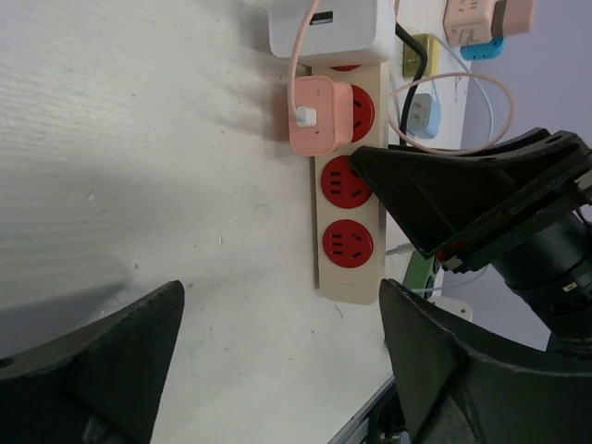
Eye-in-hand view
If I jog the gripper right, will it be heading toward the white boxy plastic charger block at (350,31)? (yes/no)
yes

Which sideways direction is away from the socket at (354,286) for the gripper, left or right?
left

Which direction on screen, down or up, brings the socket at (354,286) to the white boxy plastic charger block at (350,31)?
up

Is the gripper to the right or left of the salmon-pink rectangular plastic plug at (317,92) in the image?
left

Destination is the white boxy plastic charger block at (350,31). Moving the socket at (354,286) there: closer to the camera or farther from the camera?
closer

